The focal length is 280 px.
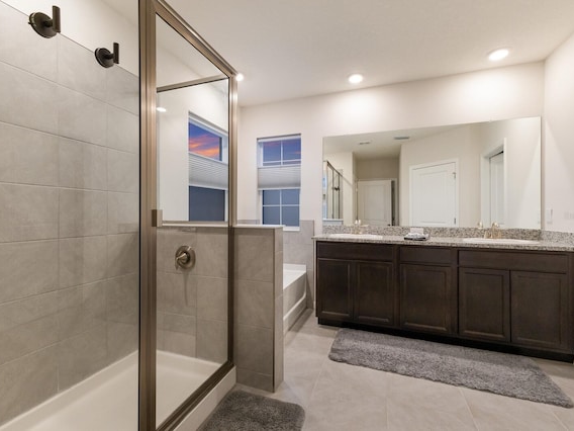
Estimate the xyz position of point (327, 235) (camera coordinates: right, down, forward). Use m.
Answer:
(0.46, 0.23, 3.20)

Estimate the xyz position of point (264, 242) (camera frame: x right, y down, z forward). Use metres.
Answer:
(-0.15, 0.18, 1.84)

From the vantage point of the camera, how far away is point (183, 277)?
179 cm

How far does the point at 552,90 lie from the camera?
256 centimetres

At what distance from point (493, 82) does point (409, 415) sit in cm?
304

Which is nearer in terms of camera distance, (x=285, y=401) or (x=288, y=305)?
(x=285, y=401)

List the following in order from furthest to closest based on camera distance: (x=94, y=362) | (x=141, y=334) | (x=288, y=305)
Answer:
(x=288, y=305), (x=94, y=362), (x=141, y=334)

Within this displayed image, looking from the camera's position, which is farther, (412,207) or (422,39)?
(412,207)

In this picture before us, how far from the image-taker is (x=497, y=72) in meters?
2.79

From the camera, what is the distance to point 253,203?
12.3 ft

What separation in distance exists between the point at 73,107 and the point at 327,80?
7.77 ft

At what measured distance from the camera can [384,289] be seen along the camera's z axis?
107 inches

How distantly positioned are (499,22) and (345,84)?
137cm

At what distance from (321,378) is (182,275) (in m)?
1.23

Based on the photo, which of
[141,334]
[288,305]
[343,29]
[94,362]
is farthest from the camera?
[288,305]

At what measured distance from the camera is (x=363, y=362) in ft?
7.21

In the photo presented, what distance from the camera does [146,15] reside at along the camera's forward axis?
1239mm

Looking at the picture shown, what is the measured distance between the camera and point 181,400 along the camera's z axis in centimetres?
146

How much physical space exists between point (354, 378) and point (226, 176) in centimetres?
171

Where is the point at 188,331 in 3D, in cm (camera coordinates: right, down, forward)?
(-65, 76, 181)

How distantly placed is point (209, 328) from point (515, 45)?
3.35 meters

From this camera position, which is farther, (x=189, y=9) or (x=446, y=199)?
(x=446, y=199)

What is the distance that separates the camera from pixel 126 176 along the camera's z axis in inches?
61.8
